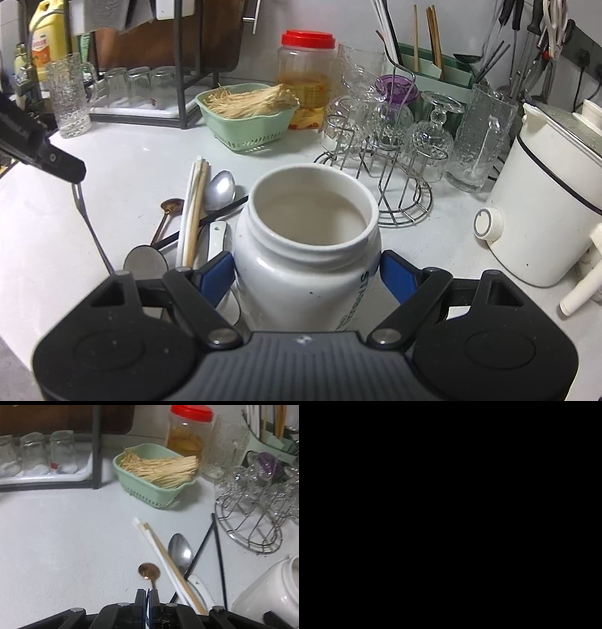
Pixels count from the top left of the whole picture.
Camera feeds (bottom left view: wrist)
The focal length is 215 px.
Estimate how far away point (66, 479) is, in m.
0.373
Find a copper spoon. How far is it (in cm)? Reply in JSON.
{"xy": [149, 571], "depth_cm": 30.7}
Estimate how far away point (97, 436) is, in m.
0.308
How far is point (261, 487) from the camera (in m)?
0.364
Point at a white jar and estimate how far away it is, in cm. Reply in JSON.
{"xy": [287, 590], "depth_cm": 18.5}
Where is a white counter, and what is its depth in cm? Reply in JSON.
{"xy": [33, 565], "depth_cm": 28.1}
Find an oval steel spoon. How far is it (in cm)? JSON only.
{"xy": [181, 551], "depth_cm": 31.5}
